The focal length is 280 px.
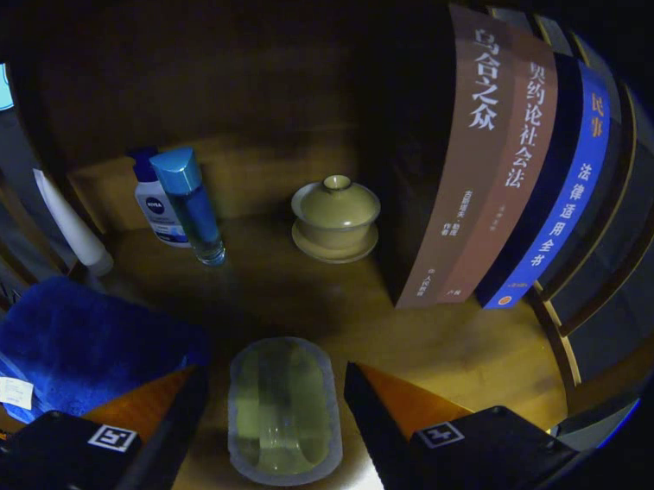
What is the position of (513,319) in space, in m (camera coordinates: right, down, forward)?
(0.185, 0.076, 0.220)

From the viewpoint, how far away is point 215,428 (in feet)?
0.487

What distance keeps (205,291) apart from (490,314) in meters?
0.274

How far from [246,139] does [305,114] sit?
6.7 cm

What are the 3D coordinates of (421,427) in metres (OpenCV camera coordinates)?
(0.037, 0.072, 0.076)

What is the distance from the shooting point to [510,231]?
6.63 inches

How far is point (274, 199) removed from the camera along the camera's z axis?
1.071ft

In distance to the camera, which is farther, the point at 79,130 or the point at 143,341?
the point at 79,130

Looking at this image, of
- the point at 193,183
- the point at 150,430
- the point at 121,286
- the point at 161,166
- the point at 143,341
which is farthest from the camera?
the point at 121,286

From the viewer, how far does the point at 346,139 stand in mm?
278

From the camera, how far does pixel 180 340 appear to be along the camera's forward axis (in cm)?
15.8

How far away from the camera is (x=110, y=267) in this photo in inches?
10.45

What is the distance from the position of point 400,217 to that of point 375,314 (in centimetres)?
9.4

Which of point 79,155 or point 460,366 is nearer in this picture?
point 460,366

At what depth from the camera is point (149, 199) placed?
0.791ft

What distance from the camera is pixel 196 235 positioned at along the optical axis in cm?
24.6

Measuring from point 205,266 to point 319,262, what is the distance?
4.66 inches

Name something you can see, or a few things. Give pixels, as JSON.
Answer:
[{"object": "clear oval dish", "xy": [284, 411]}]
